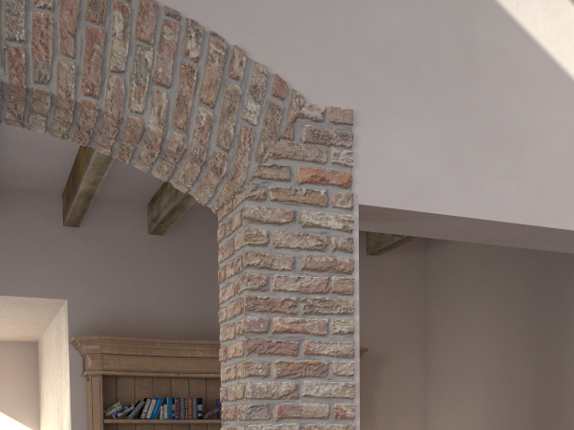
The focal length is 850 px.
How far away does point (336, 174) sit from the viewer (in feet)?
11.1

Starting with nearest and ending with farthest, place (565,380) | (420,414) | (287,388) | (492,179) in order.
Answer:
1. (287,388)
2. (492,179)
3. (565,380)
4. (420,414)

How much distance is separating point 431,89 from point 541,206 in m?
0.66

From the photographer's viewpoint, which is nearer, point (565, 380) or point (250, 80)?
point (250, 80)

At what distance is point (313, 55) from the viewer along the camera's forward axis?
348cm

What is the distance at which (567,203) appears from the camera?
376 cm

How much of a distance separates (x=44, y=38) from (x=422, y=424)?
431cm

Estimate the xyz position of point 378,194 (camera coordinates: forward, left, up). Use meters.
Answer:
(3.45, -0.35, 0.08)

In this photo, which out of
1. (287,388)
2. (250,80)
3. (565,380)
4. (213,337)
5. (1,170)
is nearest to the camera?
(287,388)

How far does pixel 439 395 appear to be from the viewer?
20.9 feet

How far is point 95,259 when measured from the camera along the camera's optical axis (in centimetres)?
595

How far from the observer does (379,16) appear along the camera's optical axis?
11.9 feet

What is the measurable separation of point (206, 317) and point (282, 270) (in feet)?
9.70

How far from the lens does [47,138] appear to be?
494 centimetres

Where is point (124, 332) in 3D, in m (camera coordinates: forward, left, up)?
(5.89, 1.09, -0.77)

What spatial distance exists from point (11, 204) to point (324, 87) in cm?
306

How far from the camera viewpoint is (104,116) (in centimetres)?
319

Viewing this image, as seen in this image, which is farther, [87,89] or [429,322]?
[429,322]

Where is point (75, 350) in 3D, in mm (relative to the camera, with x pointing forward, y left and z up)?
(5760, 1387, -870)

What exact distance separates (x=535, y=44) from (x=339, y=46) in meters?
0.90

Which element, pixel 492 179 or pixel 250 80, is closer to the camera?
pixel 250 80

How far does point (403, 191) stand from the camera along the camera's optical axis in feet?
11.5

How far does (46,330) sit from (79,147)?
9.33 ft
